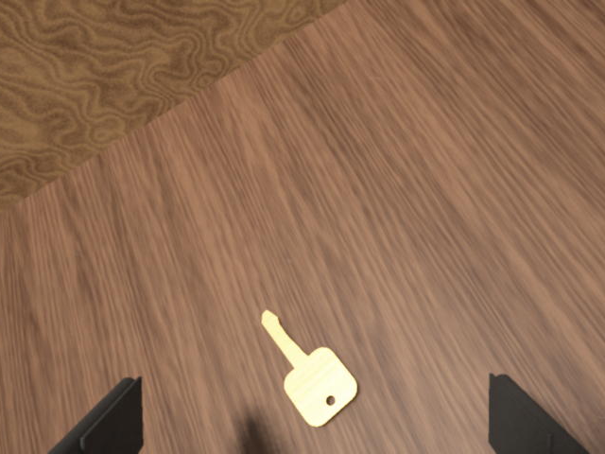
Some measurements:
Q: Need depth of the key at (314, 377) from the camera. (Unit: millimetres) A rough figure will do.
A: 219 mm
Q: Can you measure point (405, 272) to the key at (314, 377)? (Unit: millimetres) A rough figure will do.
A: 54 mm
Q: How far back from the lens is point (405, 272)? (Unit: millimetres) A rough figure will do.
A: 227 mm
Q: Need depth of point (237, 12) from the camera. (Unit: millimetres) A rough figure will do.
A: 693 mm
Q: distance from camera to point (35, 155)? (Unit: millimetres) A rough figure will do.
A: 748 mm
